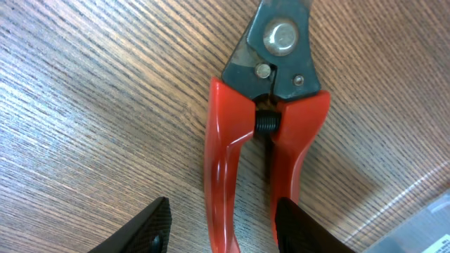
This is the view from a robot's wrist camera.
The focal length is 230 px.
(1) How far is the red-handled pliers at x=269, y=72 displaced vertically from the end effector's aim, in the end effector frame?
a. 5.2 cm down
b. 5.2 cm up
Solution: b
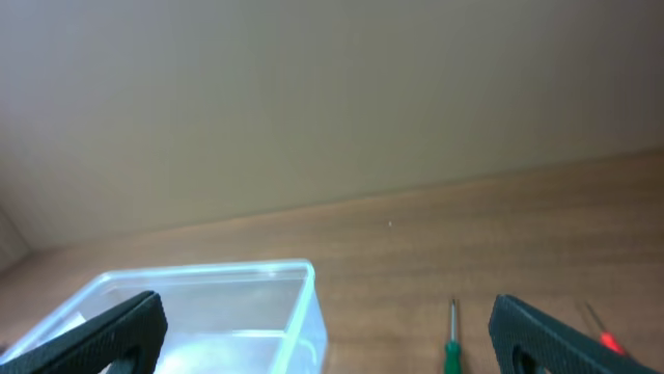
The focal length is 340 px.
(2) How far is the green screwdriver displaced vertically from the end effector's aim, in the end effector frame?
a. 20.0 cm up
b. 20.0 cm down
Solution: b
